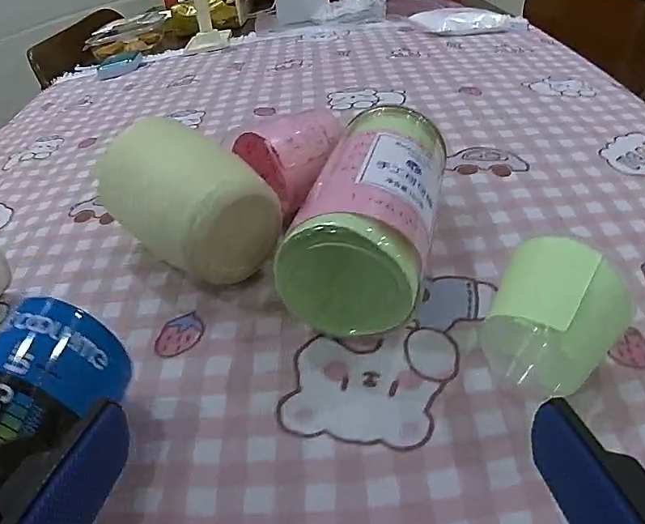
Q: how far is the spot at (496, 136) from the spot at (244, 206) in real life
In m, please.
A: Around 0.246 m.
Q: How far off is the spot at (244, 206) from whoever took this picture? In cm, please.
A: The spot at (244, 206) sits about 24.9 cm away.
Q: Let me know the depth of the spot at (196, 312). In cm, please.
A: Roughly 26.6 cm from the viewpoint.
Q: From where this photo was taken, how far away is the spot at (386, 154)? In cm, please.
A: It's about 24.3 cm away.
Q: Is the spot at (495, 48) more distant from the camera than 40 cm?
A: Yes.
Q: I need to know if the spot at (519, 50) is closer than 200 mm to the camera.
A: No.
